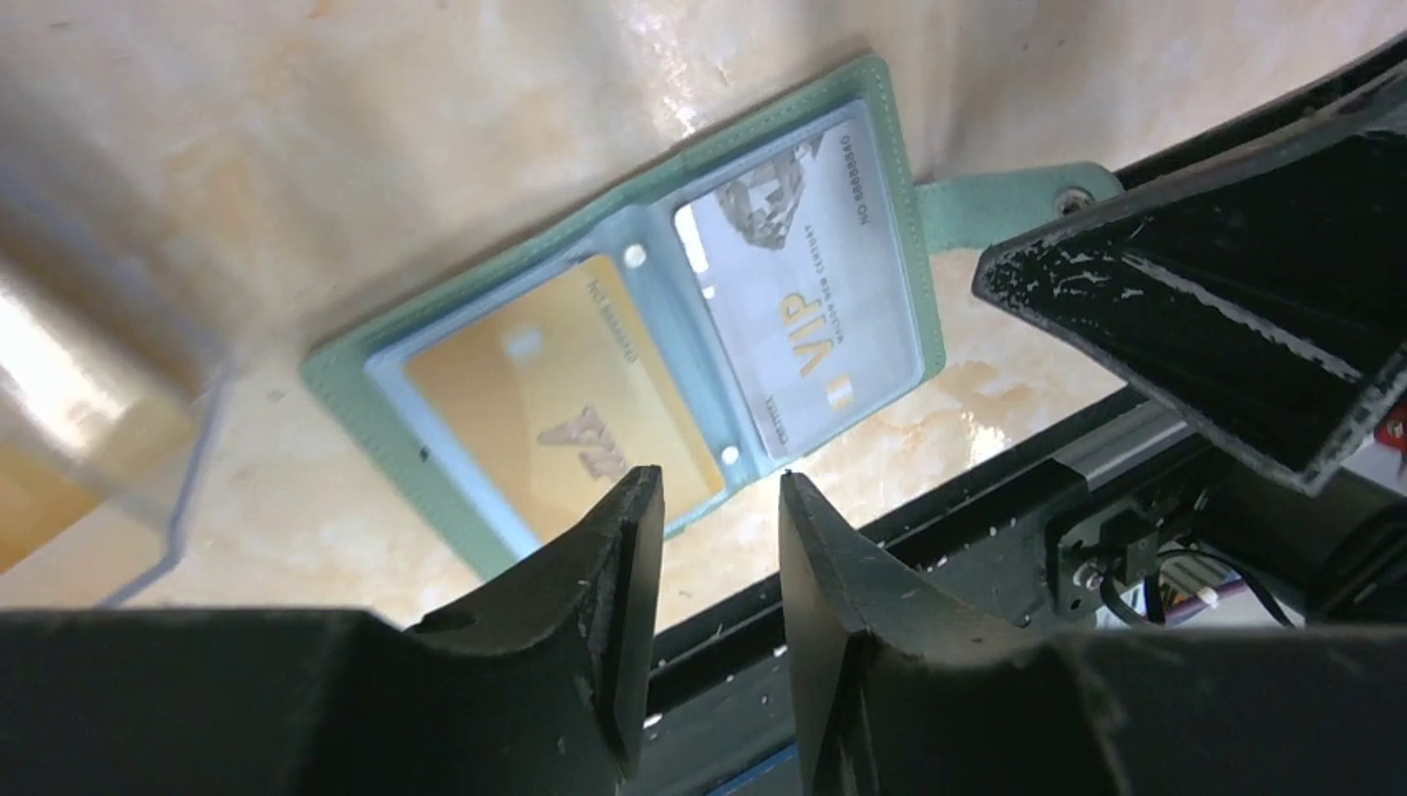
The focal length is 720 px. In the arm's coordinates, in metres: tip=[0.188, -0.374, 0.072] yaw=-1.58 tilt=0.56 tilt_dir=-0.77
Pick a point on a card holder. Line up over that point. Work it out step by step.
Card holder: at (701, 327)
Going straight down, the gripper lands at: (639, 390)
Gap right in the picture ≈ 0.018 m
Gap up in the picture ≈ 0.015 m
Picture right, in the arm's axes = (cos(yaw), sin(yaw)) = (cos(-1.58), sin(-1.58)) = (-0.009, -1.000)
Picture up, in the arm's axes = (-sin(yaw), cos(yaw)) = (1.000, -0.009)
Move = gap right × picture right + gap up × picture up = 0.018 × (-0.009, -1.000) + 0.015 × (1.000, -0.009) = (0.015, -0.018) m
New position = tip + move = (0.188, -0.374) + (0.015, -0.018) = (0.203, -0.392) m
Distance to move = √(0.015² + (-0.018)²) = 0.023 m
Lined up to begin with (within 0.02 m)? 0.023 ≥ 0.02, so no
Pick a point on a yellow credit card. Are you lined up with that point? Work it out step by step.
Yellow credit card: at (545, 382)
Going straight down, the gripper lands at: (639, 390)
Gap right in the picture ≈ -0.024 m
Gap up in the picture ≈ 0.007 m
Picture right, in the arm's axes = (cos(yaw), sin(yaw)) = (cos(-1.58), sin(-1.58)) = (-0.009, -1.000)
Picture up, in the arm's axes = (-sin(yaw), cos(yaw)) = (1.000, -0.009)
Move = gap right × picture right + gap up × picture up = -0.024 × (-0.009, -1.000) + 0.007 × (1.000, -0.009) = (0.007, 0.024) m
New position = tip + move = (0.188, -0.374) + (0.007, 0.024) = (0.195, -0.350) m
Distance to move = √(0.007² + 0.024²) = 0.025 m
Lined up (within 0.02 m)? 0.025 ≥ 0.02, so no
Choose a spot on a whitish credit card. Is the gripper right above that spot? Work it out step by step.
Whitish credit card: at (788, 239)
Going straight down, the gripper lands at: (639, 390)
Gap right in the picture ≈ 0.042 m
Gap up in the picture ≈ 0.036 m
Picture right, in the arm's axes = (cos(yaw), sin(yaw)) = (cos(-1.58), sin(-1.58)) = (-0.009, -1.000)
Picture up, in the arm's axes = (-sin(yaw), cos(yaw)) = (1.000, -0.009)
Move = gap right × picture right + gap up × picture up = 0.042 × (-0.009, -1.000) + 0.036 × (1.000, -0.009) = (0.036, -0.042) m
New position = tip + move = (0.188, -0.374) + (0.036, -0.042) = (0.224, -0.416) m
Distance to move = √(0.036² + (-0.042)²) = 0.055 m
Lined up (within 0.02 m)? 0.055 ≥ 0.02, so no
